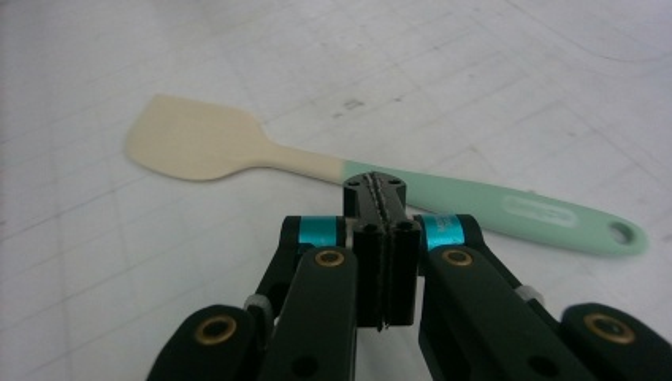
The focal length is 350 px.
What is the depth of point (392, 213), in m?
0.076
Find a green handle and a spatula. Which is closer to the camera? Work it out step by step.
Green handle: at (523, 215), depth ≈ 12.1 cm
Spatula: at (197, 140), depth ≈ 15.6 cm
Depths: 12.1 < 15.6
Answer: green handle
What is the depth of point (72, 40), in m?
0.205
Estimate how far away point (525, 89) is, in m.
0.155
